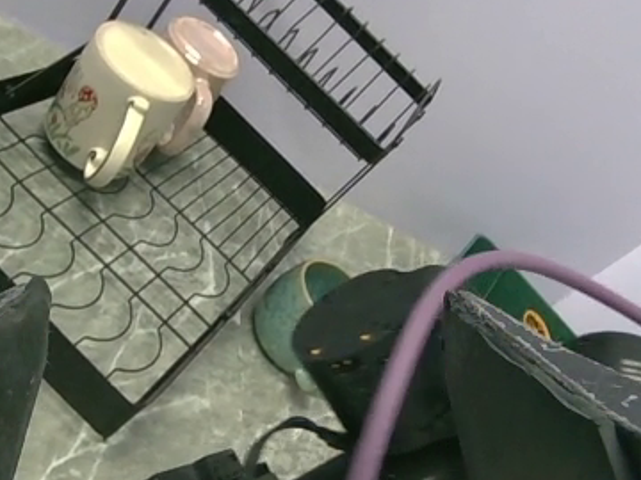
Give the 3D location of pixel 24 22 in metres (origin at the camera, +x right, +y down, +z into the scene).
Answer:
(-0.333, -0.245, 0.751)

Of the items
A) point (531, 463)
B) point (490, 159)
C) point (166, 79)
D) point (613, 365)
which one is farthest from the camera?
point (490, 159)

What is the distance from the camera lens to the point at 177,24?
2.265ft

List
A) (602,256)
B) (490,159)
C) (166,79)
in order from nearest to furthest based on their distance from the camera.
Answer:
1. (166,79)
2. (490,159)
3. (602,256)

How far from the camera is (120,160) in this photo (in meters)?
0.581

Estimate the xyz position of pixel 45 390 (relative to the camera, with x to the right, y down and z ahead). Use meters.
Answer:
(-0.207, 0.113, 0.512)

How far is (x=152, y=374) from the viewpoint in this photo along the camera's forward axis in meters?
0.571

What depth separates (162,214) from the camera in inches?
27.23

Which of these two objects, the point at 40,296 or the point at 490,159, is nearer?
the point at 40,296

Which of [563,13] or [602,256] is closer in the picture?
[563,13]

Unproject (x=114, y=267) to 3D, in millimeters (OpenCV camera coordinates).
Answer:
(-182, 24, 606)

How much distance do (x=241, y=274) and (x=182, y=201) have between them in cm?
9.9

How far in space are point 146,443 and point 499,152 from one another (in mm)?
623

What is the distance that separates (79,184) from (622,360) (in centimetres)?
50.2

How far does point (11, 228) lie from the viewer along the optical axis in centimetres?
55.6

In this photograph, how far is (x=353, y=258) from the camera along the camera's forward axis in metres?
0.910

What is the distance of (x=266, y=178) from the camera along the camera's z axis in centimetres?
82.5

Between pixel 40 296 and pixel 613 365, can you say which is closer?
pixel 40 296

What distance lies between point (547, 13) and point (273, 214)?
39.2 centimetres

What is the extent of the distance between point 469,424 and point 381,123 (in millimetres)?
786

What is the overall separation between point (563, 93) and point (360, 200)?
0.976 feet

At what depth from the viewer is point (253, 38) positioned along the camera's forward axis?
540 millimetres

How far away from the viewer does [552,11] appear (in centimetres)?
80.9
